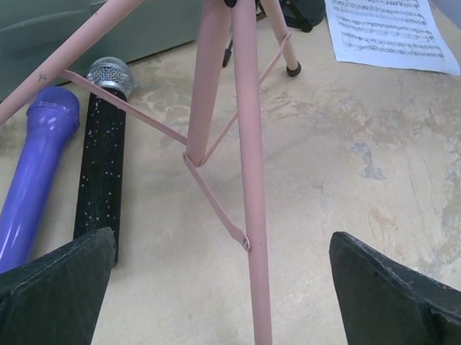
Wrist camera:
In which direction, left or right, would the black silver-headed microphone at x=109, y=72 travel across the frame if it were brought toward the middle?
right
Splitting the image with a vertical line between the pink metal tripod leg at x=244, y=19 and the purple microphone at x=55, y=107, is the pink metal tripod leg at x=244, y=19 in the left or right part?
right
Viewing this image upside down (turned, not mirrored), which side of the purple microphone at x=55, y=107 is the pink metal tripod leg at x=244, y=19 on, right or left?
left
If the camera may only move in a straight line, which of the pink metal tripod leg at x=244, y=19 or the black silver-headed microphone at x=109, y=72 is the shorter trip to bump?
the pink metal tripod leg
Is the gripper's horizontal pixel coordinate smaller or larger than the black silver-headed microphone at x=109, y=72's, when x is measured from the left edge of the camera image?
larger
